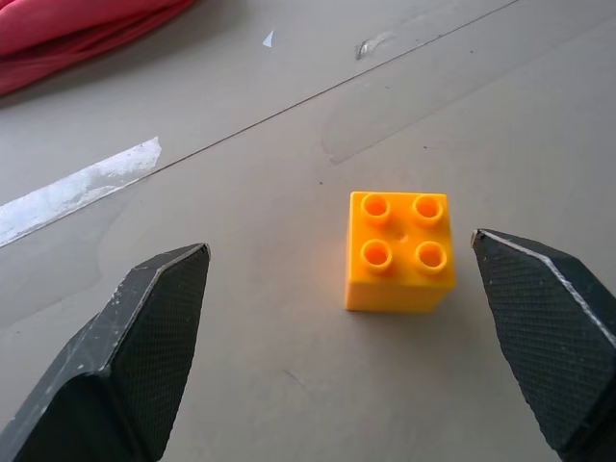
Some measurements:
The surface at [477, 110] is how far from the yellow studded plastic cube located at [399, 250]? Roughly 10.5cm.
How far does the camera sit from the yellow studded plastic cube located at [399, 250]? Roughly 11.1cm.
What's the distance from my viewpoint to the surface at [174, 145]? Roughly 17.6cm.
